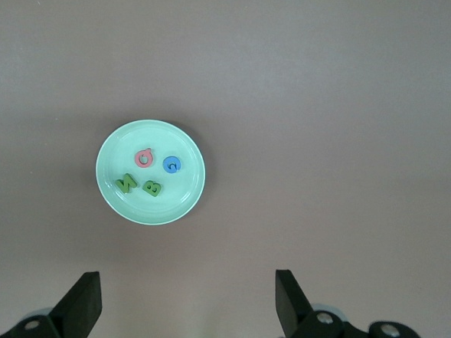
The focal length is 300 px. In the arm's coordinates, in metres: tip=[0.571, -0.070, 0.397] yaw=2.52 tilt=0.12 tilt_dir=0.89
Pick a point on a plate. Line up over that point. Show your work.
Plate: pixel (150, 170)
Spot straight below the gripper: (201, 149)
Offset right in the picture ≈ -0.097 m
Offset up in the picture ≈ -0.038 m
Picture right, in the arm's axes = (cos(yaw), sin(yaw)) = (cos(2.52), sin(2.52)) = (-0.813, 0.582)
Picture up, in the arm's axes = (-sin(yaw), cos(yaw)) = (-0.582, -0.813)
Move = offset right × picture right + offset up × picture up = -0.097 × (-0.813, 0.582) + (-0.038) × (-0.582, -0.813) = (0.101, -0.026) m
Target = tip + move = (0.571, -0.070) + (0.101, -0.026) = (0.672, -0.096) m
Length of the move = √(0.101² + (-0.026)²) = 0.104 m
Lined up before the move (within 0.02 m)? 0.104 ≥ 0.02, so no
